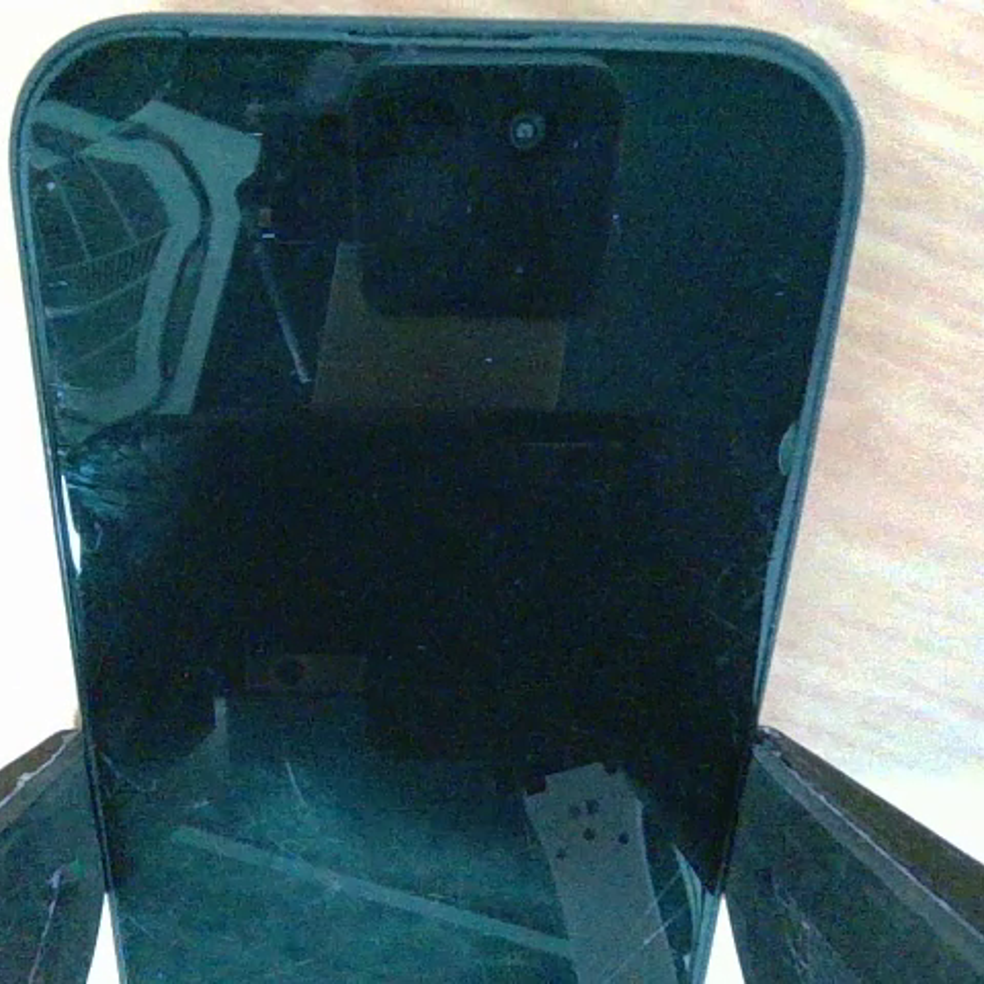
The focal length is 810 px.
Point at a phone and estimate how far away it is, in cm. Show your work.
Pixel: (435, 322)
Edge pixels: (52, 498), (800, 502)
Apparent size = sqrt((800 - 52)**2 + (502 - 498)**2) = 748 px
True size ~ 7.0 cm
Distance from the camera = focal length * true size / apparent size = 810 * 7.0 / 748 = 7.6 cm
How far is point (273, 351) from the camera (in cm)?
7.0
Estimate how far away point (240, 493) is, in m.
0.074
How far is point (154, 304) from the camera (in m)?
0.070
